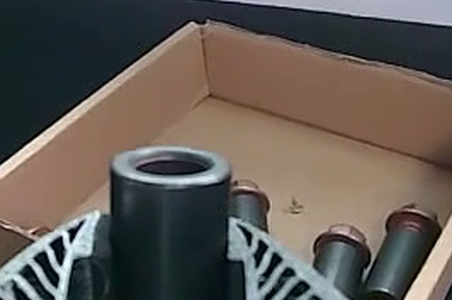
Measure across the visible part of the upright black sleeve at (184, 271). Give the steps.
Physical size ≈ 1.8 cm
Endpoints: (113, 271), (227, 272)
Size in pixels = √((227 - 113)² + (272 - 271)²) = 114 px
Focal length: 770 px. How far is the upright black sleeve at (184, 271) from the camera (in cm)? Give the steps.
Depth = focal length × physical size / size in pixels = 770 × 1.8 / 114 = 12.2 cm
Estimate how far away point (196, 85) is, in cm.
38.1
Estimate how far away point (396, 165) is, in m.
0.339
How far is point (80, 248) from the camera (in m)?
0.120
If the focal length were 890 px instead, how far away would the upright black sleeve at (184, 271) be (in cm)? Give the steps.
Depth = focal length × physical size / size in pixels = 890 × 1.8 / 114 = 14.1 cm
